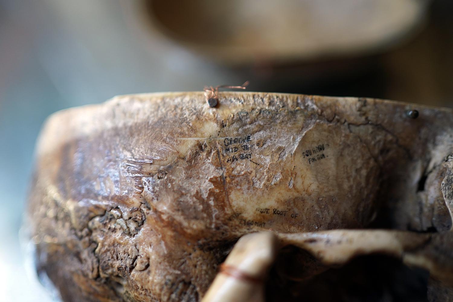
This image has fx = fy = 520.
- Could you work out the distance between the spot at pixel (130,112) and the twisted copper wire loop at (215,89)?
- 0.032 meters
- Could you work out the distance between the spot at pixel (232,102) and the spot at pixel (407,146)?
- 0.066 meters
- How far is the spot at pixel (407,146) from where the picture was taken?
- 0.186 meters
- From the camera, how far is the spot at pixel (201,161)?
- 0.171 meters
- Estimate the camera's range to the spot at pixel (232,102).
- 0.172 meters
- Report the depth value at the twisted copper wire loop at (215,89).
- 0.175 meters
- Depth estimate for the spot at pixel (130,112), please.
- 0.182 meters
